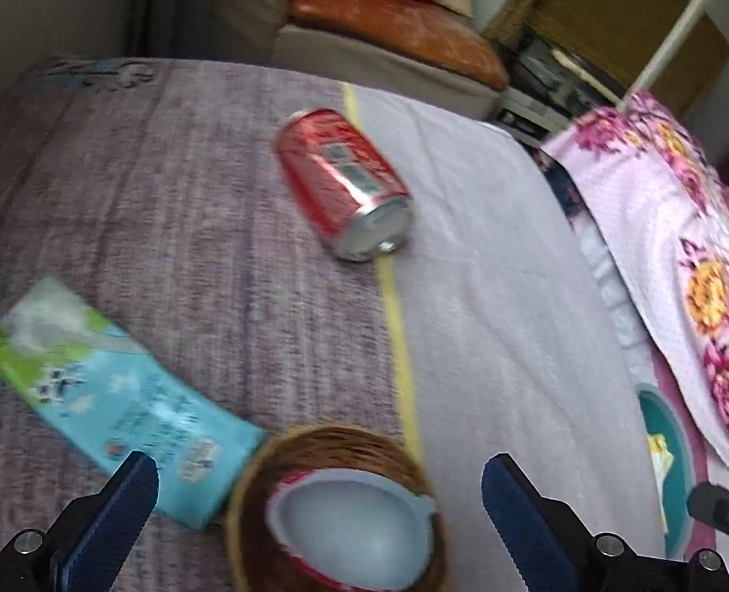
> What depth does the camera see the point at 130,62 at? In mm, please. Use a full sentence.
The photo places the point at 130,62 at a depth of 296 mm.
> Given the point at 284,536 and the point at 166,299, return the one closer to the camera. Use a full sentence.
Comparing the point at 284,536 with the point at 166,299, the nearer to the camera is the point at 284,536.
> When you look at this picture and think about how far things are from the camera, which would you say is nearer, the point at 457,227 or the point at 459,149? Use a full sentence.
Depth-wise, of the point at 457,227 and the point at 459,149, the nearer is the point at 457,227.
